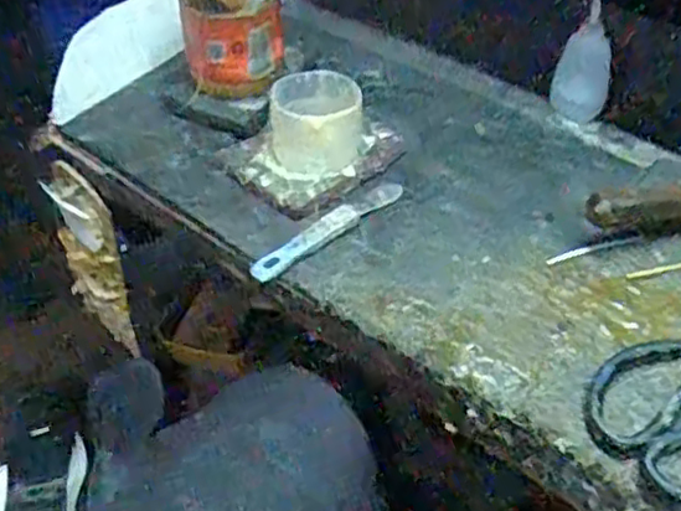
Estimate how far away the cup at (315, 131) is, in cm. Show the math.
Edges: (315, 69), (315, 181)
Real span across the line of sight ≈ 8.6 cm
Span in the image = 181 - 69 = 112 px
Focal length ≈ 790 px
Distance from the camera = focal length · real span / span in the image = 790 · 8.6 / 112 = 60.7 cm
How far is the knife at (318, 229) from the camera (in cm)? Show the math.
Edges: (252, 278), (400, 184)
Real span across the line of sight ≈ 12.7 cm
Span in the image = √((400 - 252)² + (278 - 184)²) = 175 px
Distance from the camera = focal length · real span / span in the image = 790 · 12.7 / 175 = 57.3 cm
